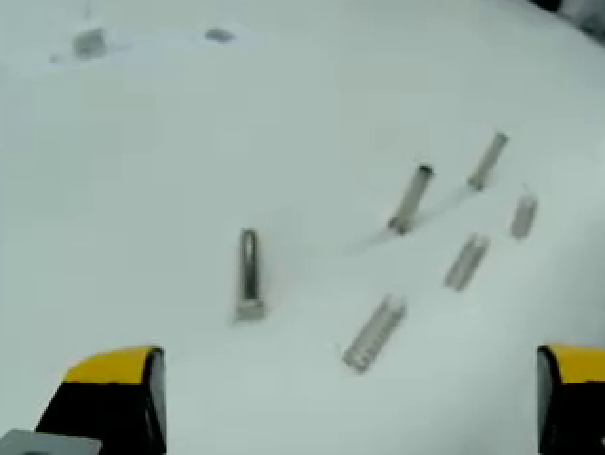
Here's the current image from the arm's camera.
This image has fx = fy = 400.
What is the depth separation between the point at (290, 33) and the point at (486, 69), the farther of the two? Approximately 7.9 cm.
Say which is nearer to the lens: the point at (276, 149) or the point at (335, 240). Pretty sure it's the point at (335, 240).
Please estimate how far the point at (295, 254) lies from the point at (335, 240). About 3.2 cm apart.
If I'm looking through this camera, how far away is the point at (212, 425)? 18.6 cm or so.
